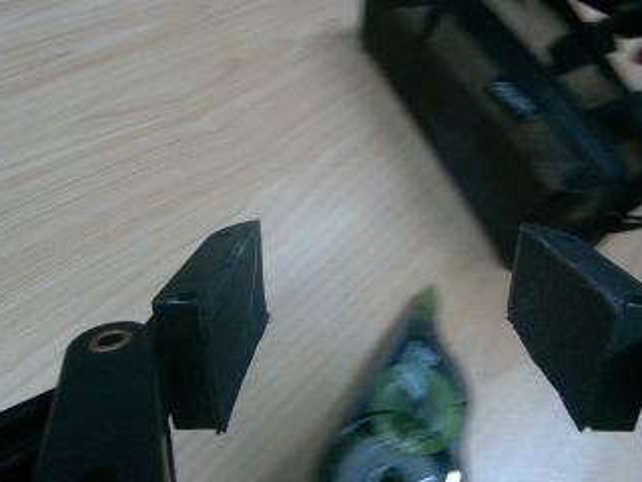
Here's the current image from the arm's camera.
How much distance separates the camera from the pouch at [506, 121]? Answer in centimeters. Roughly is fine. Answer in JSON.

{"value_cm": 19}

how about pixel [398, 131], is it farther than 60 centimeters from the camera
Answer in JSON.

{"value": false}

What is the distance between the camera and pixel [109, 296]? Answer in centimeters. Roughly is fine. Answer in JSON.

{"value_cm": 18}

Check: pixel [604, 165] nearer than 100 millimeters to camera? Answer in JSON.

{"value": false}

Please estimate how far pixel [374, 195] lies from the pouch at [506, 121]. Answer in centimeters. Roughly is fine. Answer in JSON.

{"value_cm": 7}

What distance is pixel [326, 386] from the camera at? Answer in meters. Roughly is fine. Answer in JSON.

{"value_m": 0.16}

